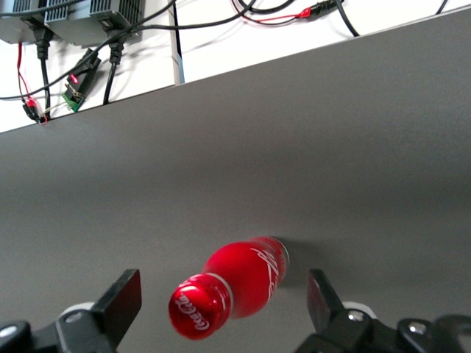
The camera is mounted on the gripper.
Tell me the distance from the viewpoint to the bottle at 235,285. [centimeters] Approximately 15 cm
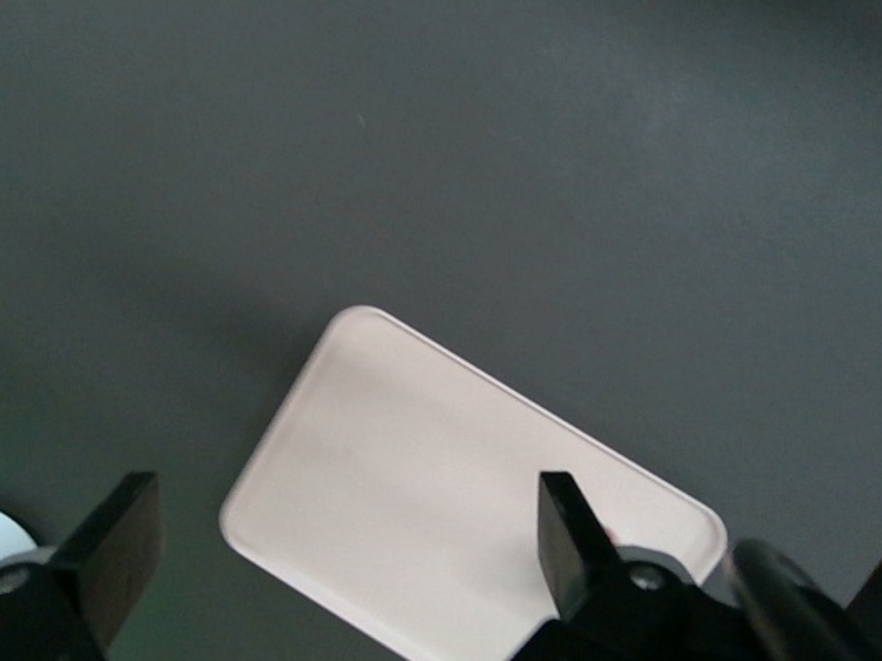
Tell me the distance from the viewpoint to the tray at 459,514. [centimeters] Approximately 56 cm
